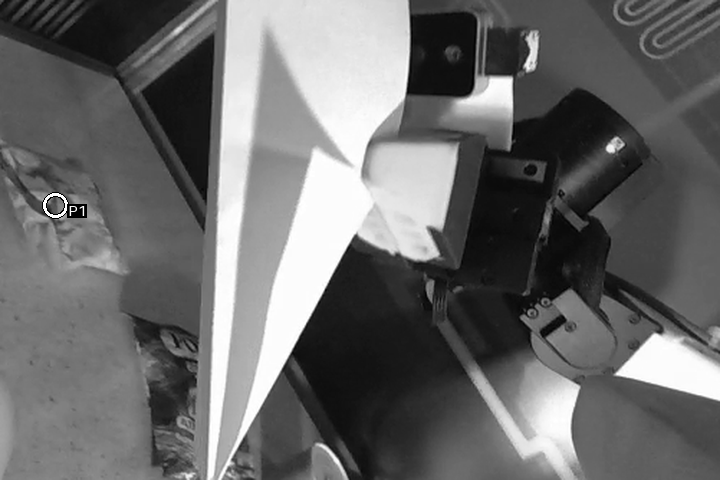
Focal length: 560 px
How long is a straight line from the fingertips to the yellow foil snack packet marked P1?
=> 425mm
